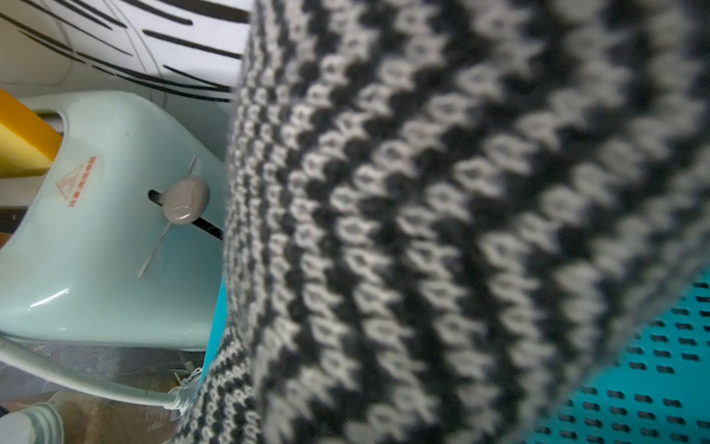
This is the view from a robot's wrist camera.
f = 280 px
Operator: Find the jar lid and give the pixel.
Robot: (19, 440)
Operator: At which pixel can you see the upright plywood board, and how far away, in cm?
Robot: No upright plywood board in view, so I can't say.
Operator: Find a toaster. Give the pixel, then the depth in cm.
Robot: (94, 253), 12.4 cm
